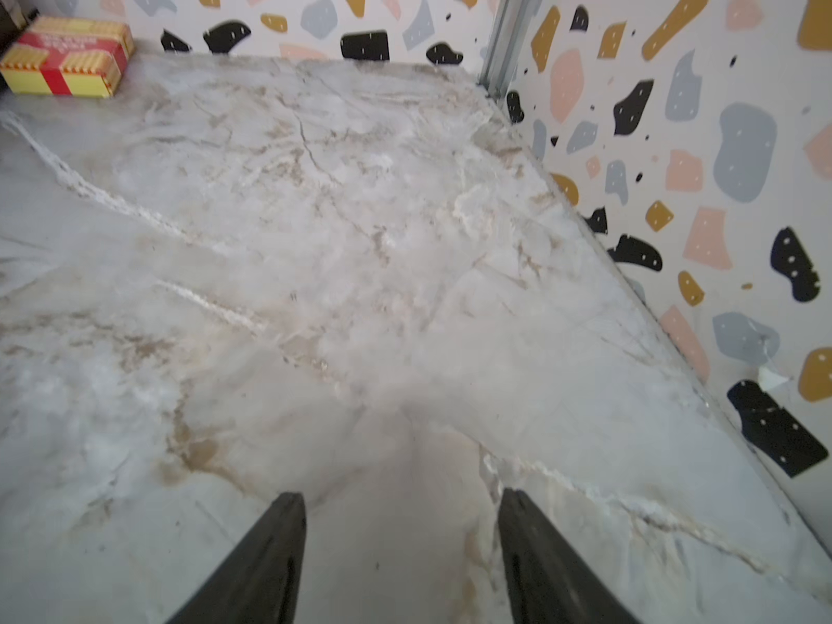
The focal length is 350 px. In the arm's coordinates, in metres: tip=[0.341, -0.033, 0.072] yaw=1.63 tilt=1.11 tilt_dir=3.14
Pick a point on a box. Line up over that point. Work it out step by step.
Box: pixel (70, 55)
Where the gripper would land: (387, 537)
Gap right in the picture ≈ -0.265 m
Gap up in the picture ≈ 0.295 m
Picture right, in the arm's axes = (cos(yaw), sin(yaw)) = (cos(1.63), sin(1.63)) = (-0.059, 0.998)
Picture up, in the arm's axes = (-sin(yaw), cos(yaw)) = (-0.998, -0.059)
Move = gap right · picture right + gap up · picture up = -0.265 · (-0.059, 0.998) + 0.295 · (-0.998, -0.059) = (-0.279, -0.282) m
New position = tip + move = (0.341, -0.033) + (-0.279, -0.282) = (0.062, -0.315) m
Length of the move = √((-0.279)² + (-0.282)²) = 0.397 m
Lined up before the move (within 0.02 m)? 0.397 ≥ 0.02, so no
